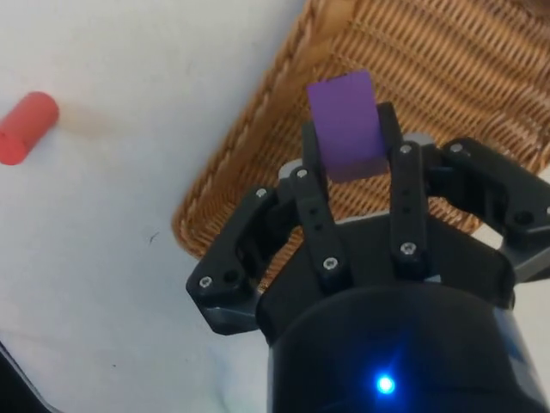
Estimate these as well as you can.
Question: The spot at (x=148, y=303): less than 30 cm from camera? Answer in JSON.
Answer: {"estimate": false}

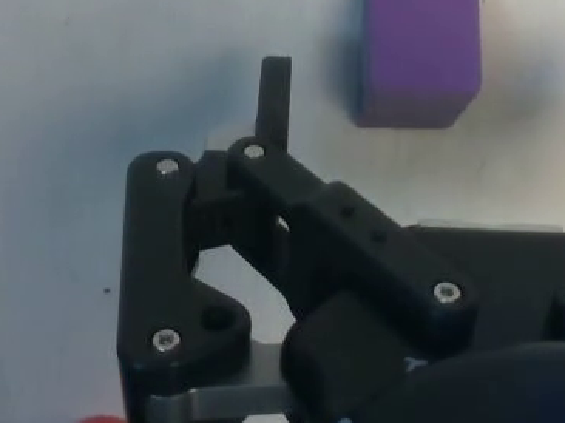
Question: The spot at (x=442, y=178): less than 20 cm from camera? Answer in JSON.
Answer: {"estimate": false}

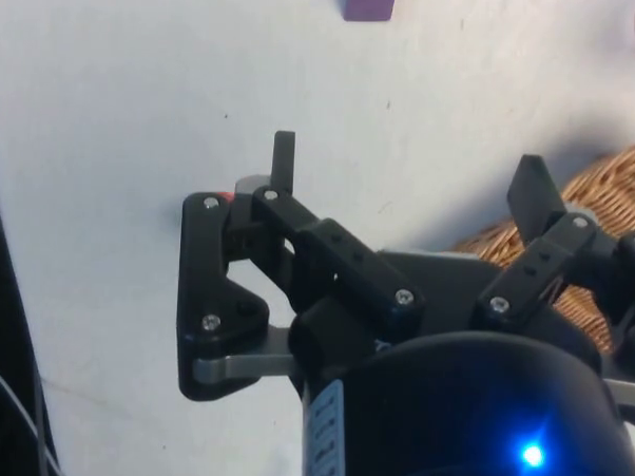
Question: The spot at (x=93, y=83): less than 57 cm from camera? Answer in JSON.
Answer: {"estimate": true}

